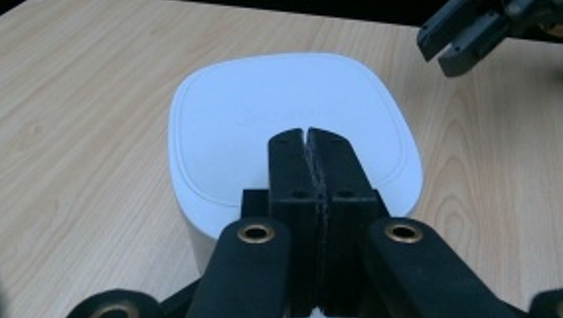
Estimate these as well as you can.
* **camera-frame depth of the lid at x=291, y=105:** 14 centimeters
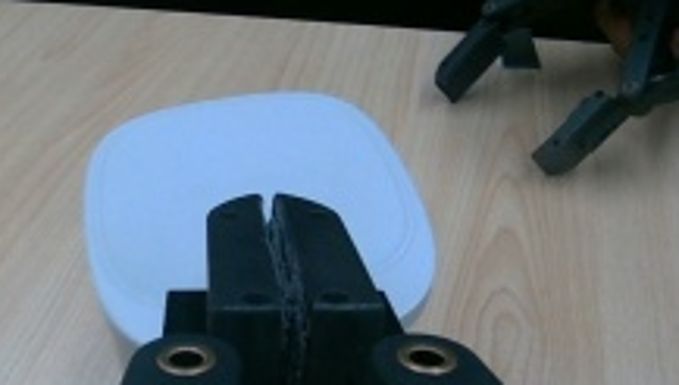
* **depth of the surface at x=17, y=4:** 50 centimeters
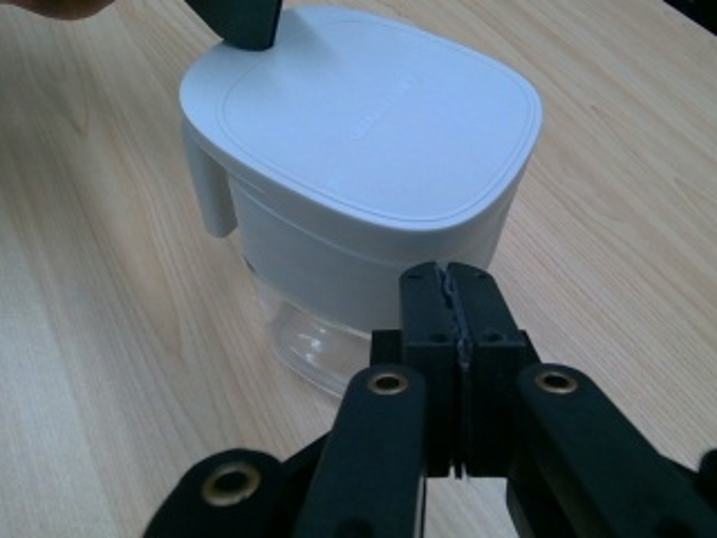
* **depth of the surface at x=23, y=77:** 29 centimeters
